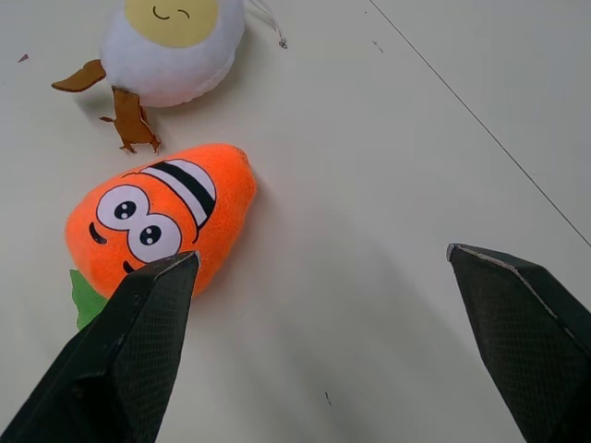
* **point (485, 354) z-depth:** 8.5cm
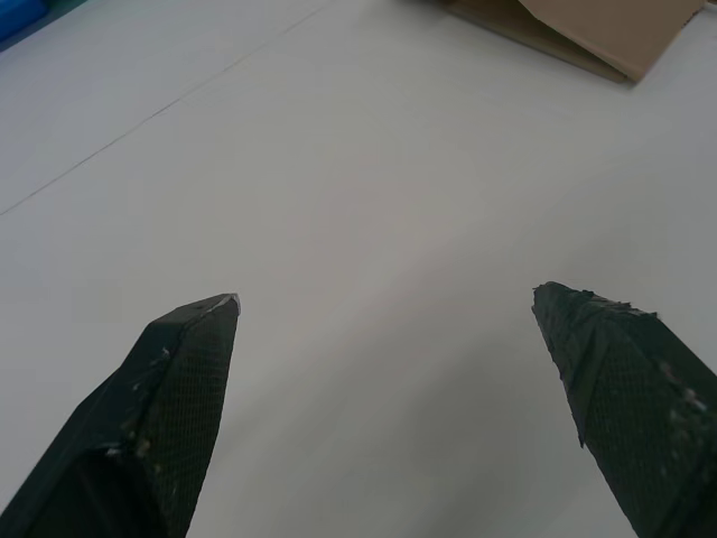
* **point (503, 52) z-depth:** 24.3cm
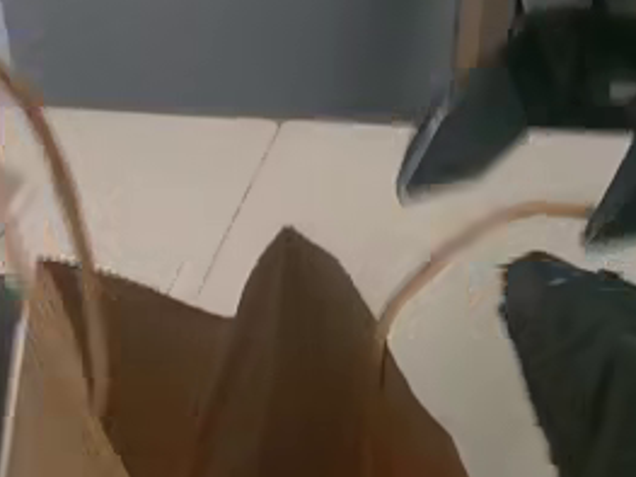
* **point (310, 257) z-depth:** 26.8cm
